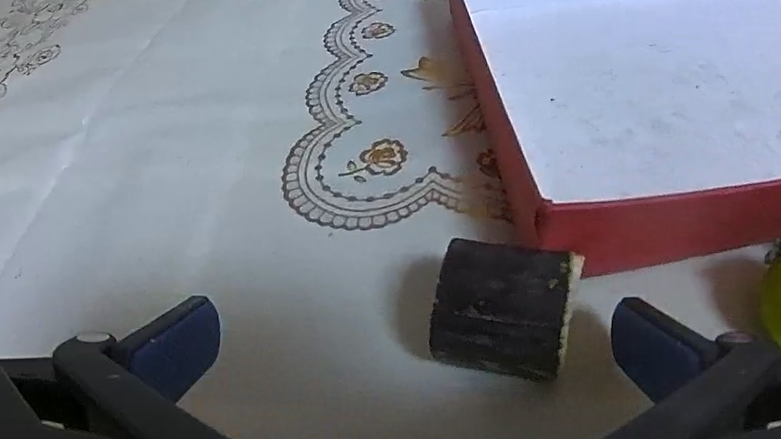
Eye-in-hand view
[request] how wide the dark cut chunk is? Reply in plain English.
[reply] Looks like 33 mm.
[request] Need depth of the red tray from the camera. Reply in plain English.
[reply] It's roughly 152 mm from the lens.
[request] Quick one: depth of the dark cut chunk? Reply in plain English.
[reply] Depth: 135 mm.
